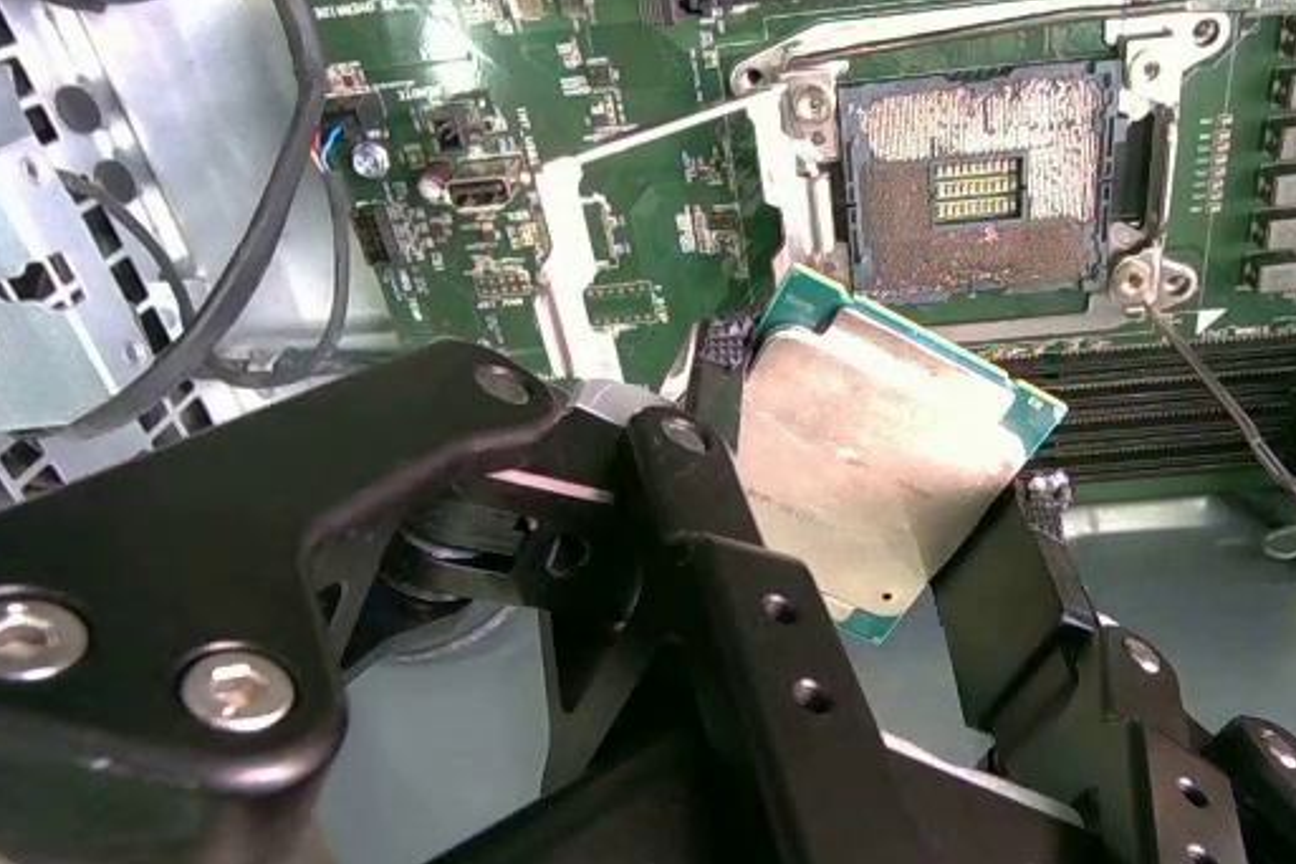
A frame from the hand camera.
1. If pixel rows were numbered from the bottom of the photo upward, which of the chip at pixel 888,466 or the bare socket would sit on a lower-numbered row?
A. the chip
B. the bare socket
A
2. To bring the camera into contact with one of the chip at pixel 888,466 or the bare socket, which needs more travel?
A. the chip
B. the bare socket
B
3. Turning the image 90 degrees counterclockwise, in which half would the bare socket land, bottom or top?
A. top
B. bottom
A
